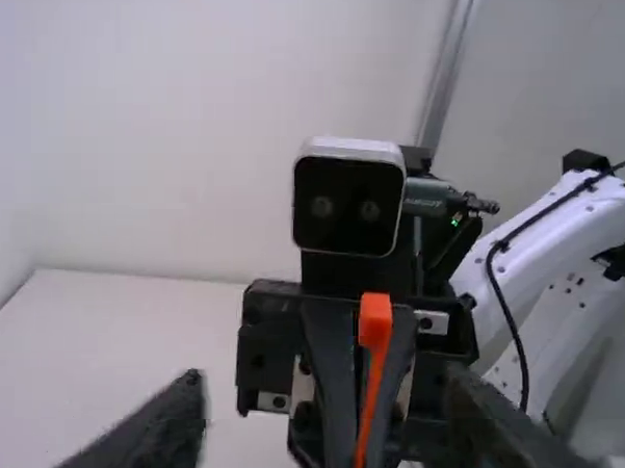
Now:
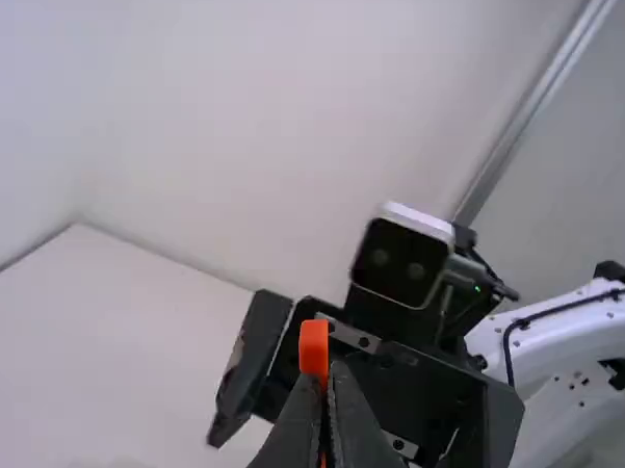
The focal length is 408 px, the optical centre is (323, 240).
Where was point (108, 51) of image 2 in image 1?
[0, 79]
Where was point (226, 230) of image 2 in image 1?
[192, 230]
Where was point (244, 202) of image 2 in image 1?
[201, 196]
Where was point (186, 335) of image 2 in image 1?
[182, 347]
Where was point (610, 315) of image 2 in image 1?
[590, 208]
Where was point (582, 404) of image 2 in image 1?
[583, 304]
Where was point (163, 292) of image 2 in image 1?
[147, 311]
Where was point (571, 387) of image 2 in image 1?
[567, 291]
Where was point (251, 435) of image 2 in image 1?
[272, 426]
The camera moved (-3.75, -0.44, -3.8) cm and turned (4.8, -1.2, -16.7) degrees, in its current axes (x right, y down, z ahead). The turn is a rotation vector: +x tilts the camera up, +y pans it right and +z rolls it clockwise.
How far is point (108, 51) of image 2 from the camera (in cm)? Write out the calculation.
Same point in image 1: (0, 79)
Lens distortion: small
With the camera's turn undone = (0, 79) rotated by (-4.8, 1.2, 16.7) degrees = (77, 40)
Parallax in x = 77 - 108 = -31 px
Pixels from centre = 77 - 323 = -246 px
Depth = (focal length × move right - pixels from centre × move ahead) / parallax = (408 × (-3.75) - (-246) × (-3.8)) / (-31) = (-1530 - 934.8) / (-31) = -2464.8 / (-31) = 79.5 cm
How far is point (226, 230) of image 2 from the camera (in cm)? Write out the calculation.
Same point in image 1: (192, 230)
Lens distortion: small
With the camera's turn undone = (192, 230) rotated by (-4.8, 1.2, 16.7) degrees = (205, 228)
Parallax in x = 205 - 226 = -21 px
Pixels from centre = 205 - 323 = -118 px
Depth = (focal length × move right - pixels from centre × move ahead) / parallax = (408 × (-3.75) - (-118) × (-3.8)) / (-21) = (-1530 - 448.4) / (-21) = -1978.4 / (-21) = 94.2 cm
